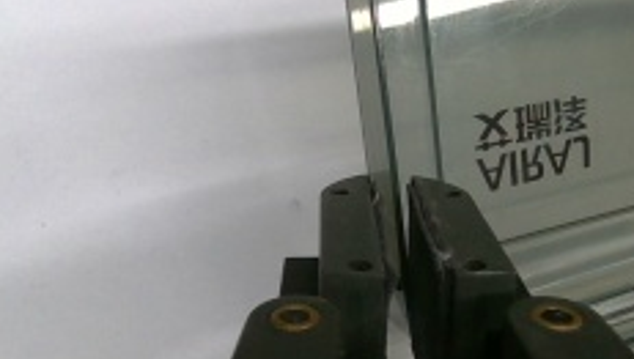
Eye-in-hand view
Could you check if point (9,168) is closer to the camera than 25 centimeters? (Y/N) Y
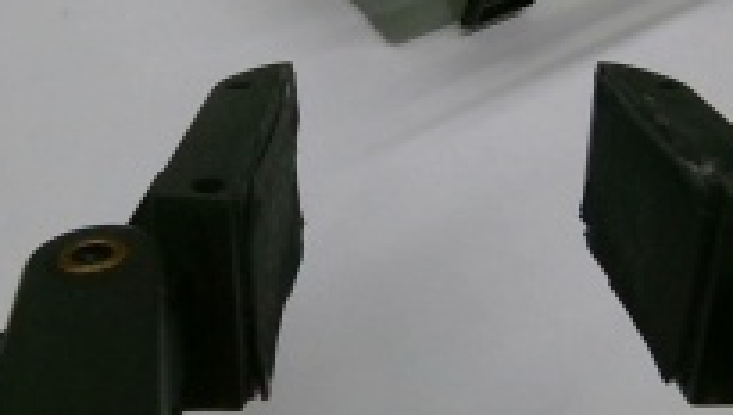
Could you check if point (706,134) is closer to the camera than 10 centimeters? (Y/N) Y
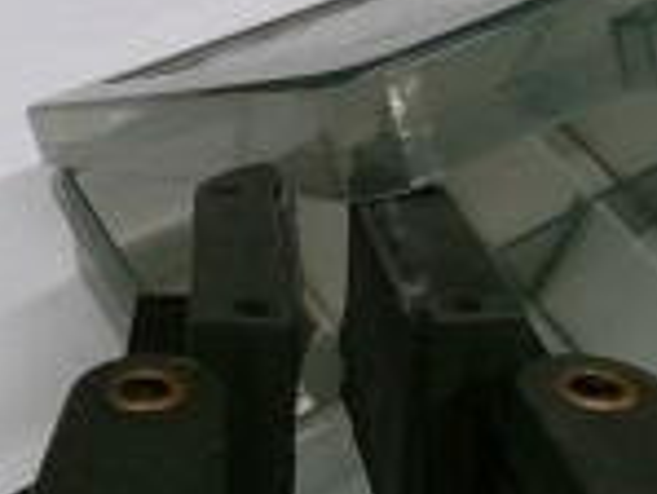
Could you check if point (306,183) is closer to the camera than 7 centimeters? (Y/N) N
